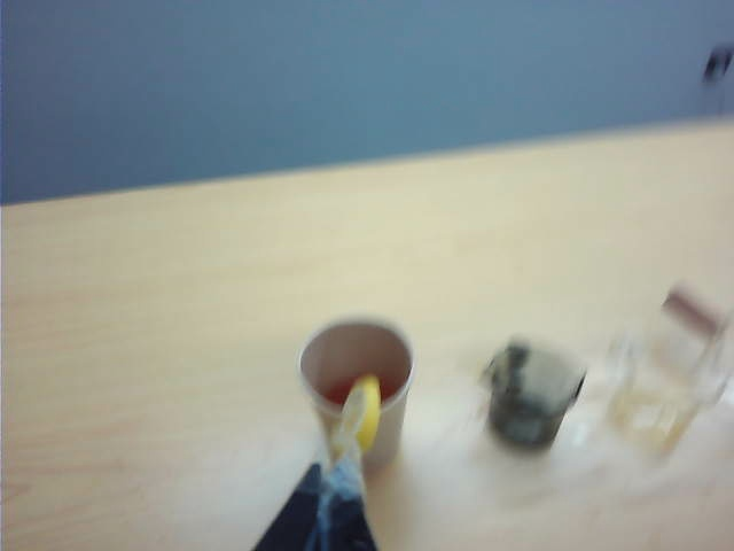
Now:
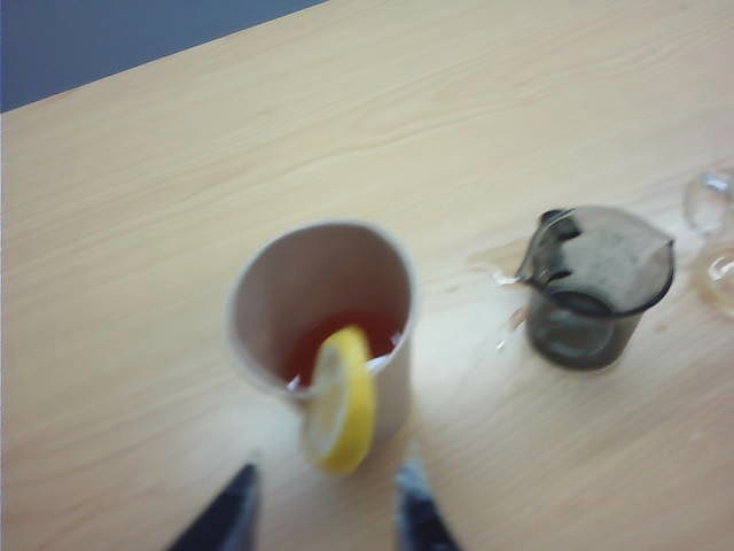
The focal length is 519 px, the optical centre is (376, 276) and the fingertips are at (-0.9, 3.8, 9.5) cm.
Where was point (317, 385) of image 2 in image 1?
[346, 409]
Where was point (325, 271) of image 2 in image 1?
[359, 347]
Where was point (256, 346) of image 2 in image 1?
[312, 380]
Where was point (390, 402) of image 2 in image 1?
[386, 436]
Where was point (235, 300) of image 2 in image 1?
[306, 352]
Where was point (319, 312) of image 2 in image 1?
[350, 372]
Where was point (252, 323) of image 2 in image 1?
[311, 368]
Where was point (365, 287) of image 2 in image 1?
[382, 362]
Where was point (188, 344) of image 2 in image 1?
[252, 379]
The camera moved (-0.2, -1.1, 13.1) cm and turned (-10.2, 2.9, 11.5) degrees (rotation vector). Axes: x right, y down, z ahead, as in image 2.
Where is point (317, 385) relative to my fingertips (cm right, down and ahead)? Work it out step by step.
In image 1: (346, 409)
Lens distortion: small
Without the rotation = (346, 409) rotated by (10.2, -2.9, -11.5) degrees = (338, 320)
Parallax in y = 320 − 385 = -65 px
Pixels from centre = 320 − 276 = 44 px
Depth = (focal length × move down − pixels from centre × move ahead) ÷ parallax = (519 × (-1.1) − 44 × 13.1) ÷ (-65) = (-570.9 − 576.4) ÷ (-65) = -1147.3 ÷ (-65) = 17.7 cm
Right of the camera = (x − centre x) × depth ÷ focal length = (317 − 376) × 17.7 ÷ 519 = -2.0 cm
Down from the camera = (y − centre y) × depth ÷ focal length = (385 − 276) × 17.7 ÷ 519 = 3.7 cm
From the fingertips = (right, down, depth) − fingertips = (-2.0, 3.7, 17.7) − (-0.9, 3.8, 9.5) = (-1.1, -0.1, 8.2) cm
Between the fingers? no
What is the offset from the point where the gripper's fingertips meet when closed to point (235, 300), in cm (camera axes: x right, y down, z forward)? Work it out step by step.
In image 1: (306, 352)
Lens distortion: small
Without the rotation = (306, 352) rotated by (10.2, -2.9, -11.5) degrees = (288, 275)
Parallax in x = 288 − 235 = 53 px
Pixels from centre = 288 − 376 = -88 px
Depth = (focal length × move right − pixels from centre × move ahead) ÷ parallax = (519 × (-0.2) − (-88) × 13.1) ÷ 53 = (-103.8 − (-1152.8)) ÷ 53 = 1049 ÷ 53 = 19.8 cm
Right of the camera = (x − centre x) × depth ÷ focal length = (235 − 376) × 19.8 ÷ 519 = -5.4 cm
Down from the camera = (y − centre y) × depth ÷ focal length = (300 − 276) × 19.8 ÷ 519 = 0.9 cm
From the fingertips = (right, down, depth) − fingertips = (-5.4, 0.9, 19.8) − (-0.9, 3.8, 9.5) = (-4.5, -2.9, 10.3) cm
Between the fingers? no
